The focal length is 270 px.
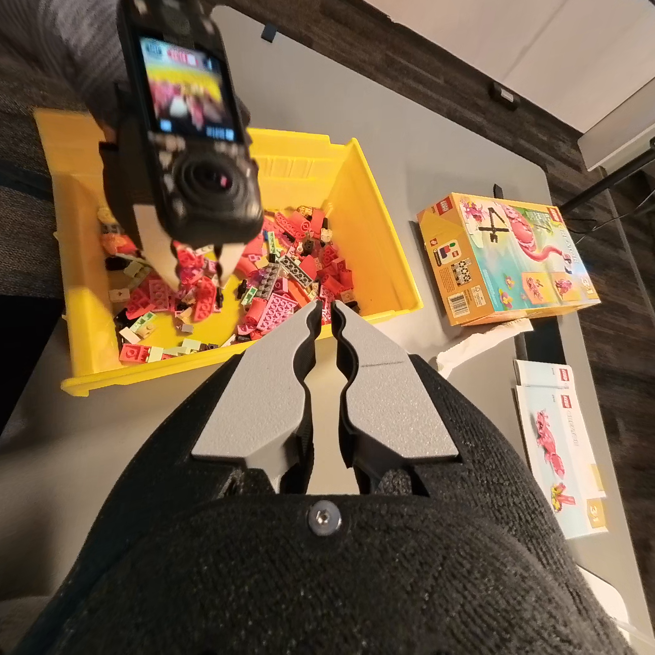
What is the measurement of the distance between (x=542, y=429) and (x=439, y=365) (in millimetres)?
201

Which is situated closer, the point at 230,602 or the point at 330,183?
the point at 230,602

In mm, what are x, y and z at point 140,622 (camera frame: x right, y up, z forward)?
(-27, -42, 39)

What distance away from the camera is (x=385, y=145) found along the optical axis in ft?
1.612

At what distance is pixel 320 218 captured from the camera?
37.5 cm

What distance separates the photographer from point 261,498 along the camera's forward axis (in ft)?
0.175

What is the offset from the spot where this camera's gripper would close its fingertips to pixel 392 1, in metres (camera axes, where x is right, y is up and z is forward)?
(0.458, 2.265, 1.770)

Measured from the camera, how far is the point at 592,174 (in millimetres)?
2513

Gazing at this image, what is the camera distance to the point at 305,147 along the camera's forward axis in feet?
0.979

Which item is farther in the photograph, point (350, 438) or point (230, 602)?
point (350, 438)

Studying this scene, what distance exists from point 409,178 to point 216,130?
44.7 cm

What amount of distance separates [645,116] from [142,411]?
12.338ft

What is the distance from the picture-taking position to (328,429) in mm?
305

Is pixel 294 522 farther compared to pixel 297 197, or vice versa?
pixel 297 197

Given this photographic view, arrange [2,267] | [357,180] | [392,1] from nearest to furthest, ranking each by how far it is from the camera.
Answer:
[357,180]
[2,267]
[392,1]

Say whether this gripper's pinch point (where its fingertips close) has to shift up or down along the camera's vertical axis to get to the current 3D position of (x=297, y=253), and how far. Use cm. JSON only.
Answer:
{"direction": "up", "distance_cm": 8.0}

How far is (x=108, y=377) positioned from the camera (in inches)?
6.60

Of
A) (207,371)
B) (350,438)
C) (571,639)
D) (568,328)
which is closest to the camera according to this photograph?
(571,639)

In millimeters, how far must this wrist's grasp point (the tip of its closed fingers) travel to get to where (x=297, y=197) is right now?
261

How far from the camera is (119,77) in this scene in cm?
16.0

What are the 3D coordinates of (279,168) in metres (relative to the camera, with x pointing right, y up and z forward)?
(-0.054, 0.180, 0.310)

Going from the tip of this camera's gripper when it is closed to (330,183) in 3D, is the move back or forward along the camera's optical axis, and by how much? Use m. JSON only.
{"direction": "forward", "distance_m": 0.202}

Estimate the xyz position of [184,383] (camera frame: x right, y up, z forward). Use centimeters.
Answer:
(-14.2, -5.5, 27.2)

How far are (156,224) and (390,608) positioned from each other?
23.3cm

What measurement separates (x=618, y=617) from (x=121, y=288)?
2.330 feet

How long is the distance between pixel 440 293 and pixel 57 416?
0.454 m

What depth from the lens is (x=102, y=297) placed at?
249mm
